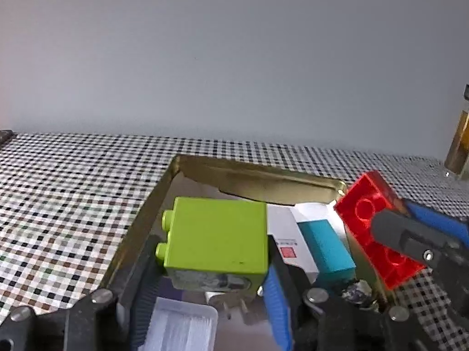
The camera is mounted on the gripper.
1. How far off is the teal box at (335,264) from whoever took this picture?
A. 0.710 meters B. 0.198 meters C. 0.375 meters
B
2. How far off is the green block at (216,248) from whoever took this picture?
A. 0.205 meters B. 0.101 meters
B
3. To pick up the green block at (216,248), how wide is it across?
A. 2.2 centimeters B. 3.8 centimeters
B
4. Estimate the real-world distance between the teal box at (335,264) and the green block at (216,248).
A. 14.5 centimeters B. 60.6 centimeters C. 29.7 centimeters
A
